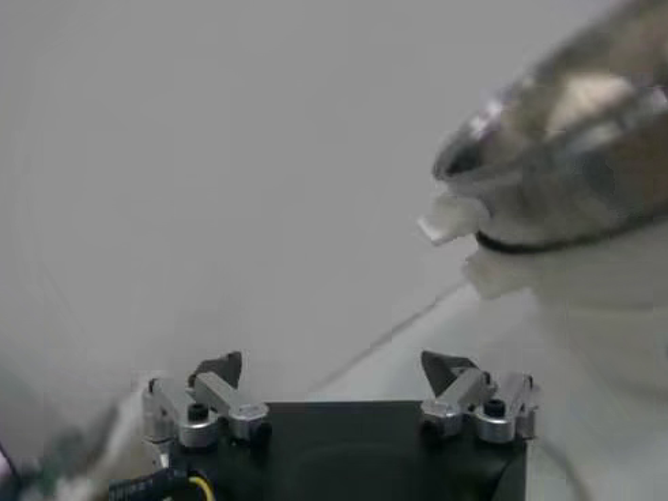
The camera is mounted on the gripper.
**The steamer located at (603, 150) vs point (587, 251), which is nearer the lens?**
The steamer located at (603, 150) is closer.

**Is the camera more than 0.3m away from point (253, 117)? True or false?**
True

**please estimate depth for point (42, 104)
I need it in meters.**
Roughly 0.638m.

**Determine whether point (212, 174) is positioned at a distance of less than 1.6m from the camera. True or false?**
True

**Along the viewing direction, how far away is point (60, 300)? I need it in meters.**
I'd say 0.699m.

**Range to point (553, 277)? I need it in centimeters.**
It's roughly 32.2cm from the lens.

